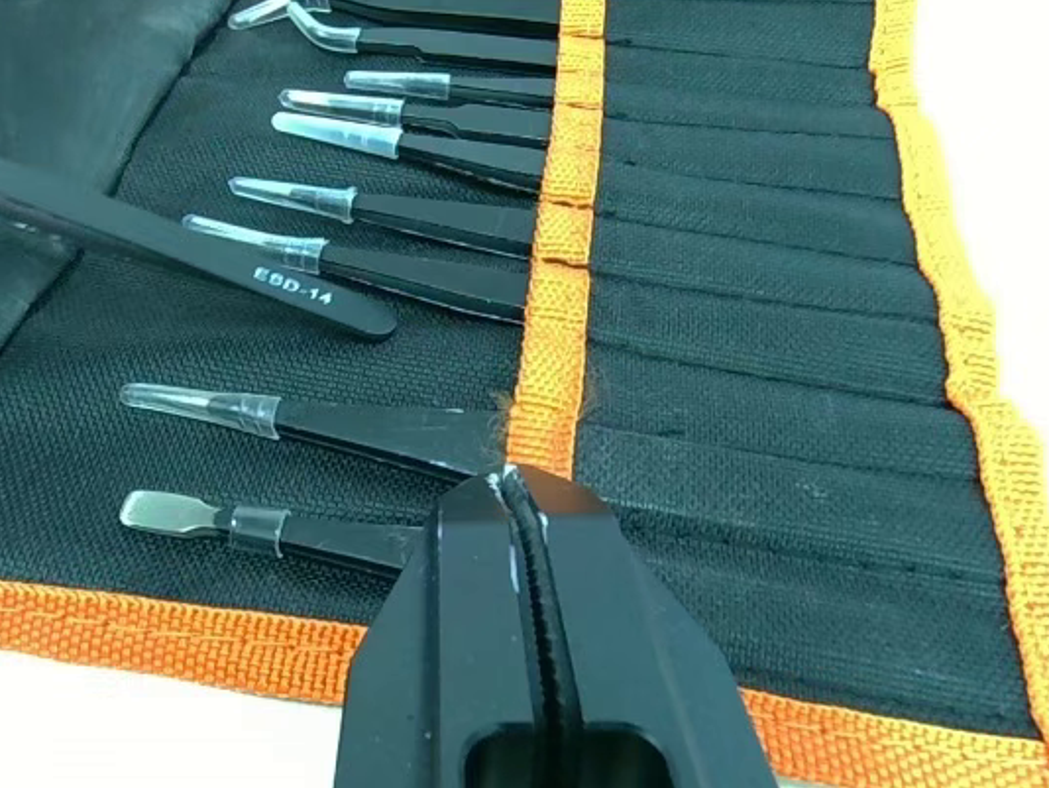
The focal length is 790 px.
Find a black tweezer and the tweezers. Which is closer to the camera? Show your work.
Black tweezer: at (490, 228), depth ≈ 13.0 cm
Tweezers: at (511, 54), depth ≈ 15.5 cm
Depths: 13.0 < 15.5
Closer: black tweezer
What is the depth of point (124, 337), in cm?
12.2
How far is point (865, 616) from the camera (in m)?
0.10
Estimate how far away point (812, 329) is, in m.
0.12
